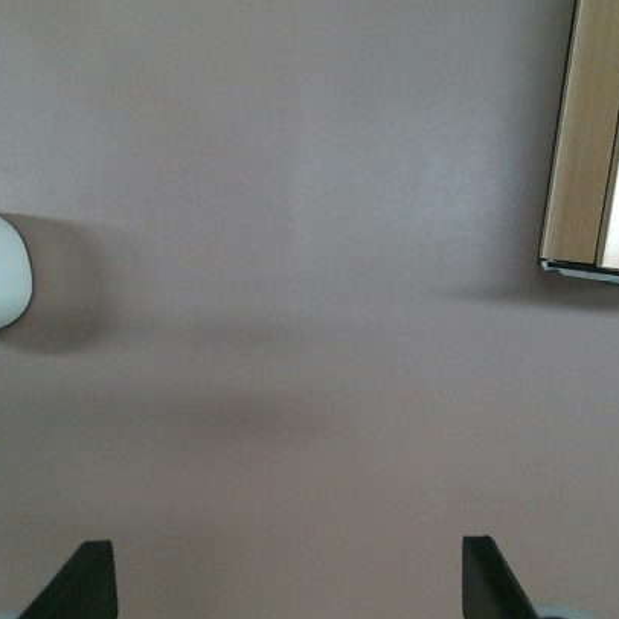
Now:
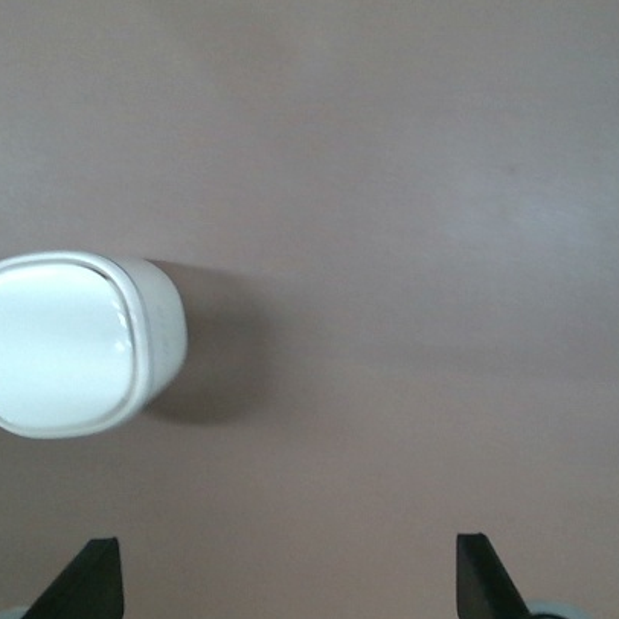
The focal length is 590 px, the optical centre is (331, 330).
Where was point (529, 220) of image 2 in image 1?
[317, 163]
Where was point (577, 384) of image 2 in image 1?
[370, 307]
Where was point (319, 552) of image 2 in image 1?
[161, 463]
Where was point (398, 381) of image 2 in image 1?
[216, 310]
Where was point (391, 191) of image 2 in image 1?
[195, 143]
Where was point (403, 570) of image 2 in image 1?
[234, 477]
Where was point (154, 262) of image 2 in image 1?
[1, 214]
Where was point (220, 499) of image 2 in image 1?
[74, 419]
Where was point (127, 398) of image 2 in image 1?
out of view
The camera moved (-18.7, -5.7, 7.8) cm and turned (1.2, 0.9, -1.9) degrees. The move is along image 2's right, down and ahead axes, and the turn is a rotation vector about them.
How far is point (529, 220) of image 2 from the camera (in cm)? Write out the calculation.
In image 1: (317, 163)
Lens distortion: small
Corrected for the turn = (317, 163) rotated by (-1.2, -0.9, 1.9) degrees = (313, 176)
Shift in x = 313 − 529 = -216 px
Pixels from centre = 313 − 331 = -18 px
Depth = (focal length × move right − pixels from centre × move ahead) / shift = (590 × (-18.7) − (-18) × 7.8) / (-216) = (-11033 − (-140.4)) / (-216) = -10892.6 / (-216) = 50.4 cm
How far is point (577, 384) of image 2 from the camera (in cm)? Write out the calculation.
In image 1: (370, 307)
Lens distortion: small
Corrected for the turn = (370, 307) rotated by (-1.2, -0.9, 1.9) degrees = (361, 321)
Shift in x = 361 − 577 = -216 px
Pixels from centre = 361 − 331 = 30 px
Depth = (focal length × move right − pixels from centre × move ahead) / shift = (590 × (-18.7) − 30 × 7.8) / (-216) = (-11033 − 234) / (-216) = -11267 / (-216) = 52.2 cm
